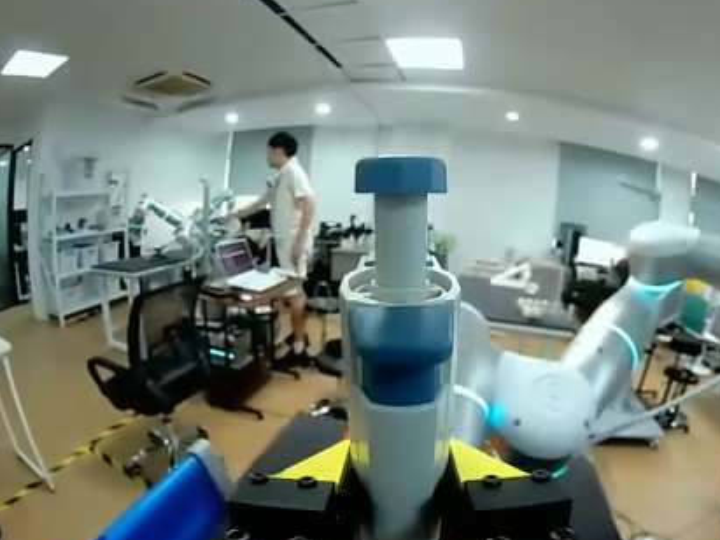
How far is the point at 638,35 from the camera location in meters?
1.566

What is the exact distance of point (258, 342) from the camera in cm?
271.8

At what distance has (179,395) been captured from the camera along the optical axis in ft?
4.587

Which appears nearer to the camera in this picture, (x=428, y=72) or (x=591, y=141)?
(x=428, y=72)

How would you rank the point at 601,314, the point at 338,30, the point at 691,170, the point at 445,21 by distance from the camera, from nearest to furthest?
the point at 601,314, the point at 445,21, the point at 338,30, the point at 691,170

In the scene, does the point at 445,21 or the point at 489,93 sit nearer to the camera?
the point at 445,21

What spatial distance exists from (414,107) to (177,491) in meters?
4.647

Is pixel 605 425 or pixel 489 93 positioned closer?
pixel 605 425

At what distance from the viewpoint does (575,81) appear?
106.15 inches

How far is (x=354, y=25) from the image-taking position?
7.806ft

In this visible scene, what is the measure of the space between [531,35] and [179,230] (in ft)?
9.584

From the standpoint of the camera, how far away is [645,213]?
14.433 feet

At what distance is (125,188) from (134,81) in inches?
62.63

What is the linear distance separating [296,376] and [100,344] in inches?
80.52

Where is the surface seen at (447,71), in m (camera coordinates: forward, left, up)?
(3.150, -0.789, 1.934)

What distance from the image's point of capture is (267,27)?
93.61 inches

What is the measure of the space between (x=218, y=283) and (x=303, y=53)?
2213 millimetres

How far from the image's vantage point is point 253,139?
6.022 meters

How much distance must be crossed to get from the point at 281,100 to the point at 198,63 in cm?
133.7

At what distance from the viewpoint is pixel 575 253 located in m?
4.507

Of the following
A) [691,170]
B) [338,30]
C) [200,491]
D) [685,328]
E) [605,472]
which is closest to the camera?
[200,491]

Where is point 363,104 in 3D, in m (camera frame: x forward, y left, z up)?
(4.304, -0.008, 2.059)

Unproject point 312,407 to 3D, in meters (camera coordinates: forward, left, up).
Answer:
(2.240, 0.312, -0.866)
